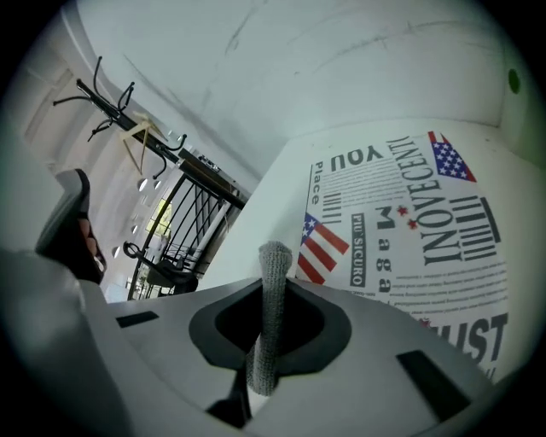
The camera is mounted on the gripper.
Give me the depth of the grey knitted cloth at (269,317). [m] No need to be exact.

0.08 m

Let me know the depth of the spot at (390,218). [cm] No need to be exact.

8 cm

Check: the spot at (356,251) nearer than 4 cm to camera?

no

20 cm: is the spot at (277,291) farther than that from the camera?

no

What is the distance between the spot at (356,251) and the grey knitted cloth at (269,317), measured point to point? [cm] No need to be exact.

8 cm

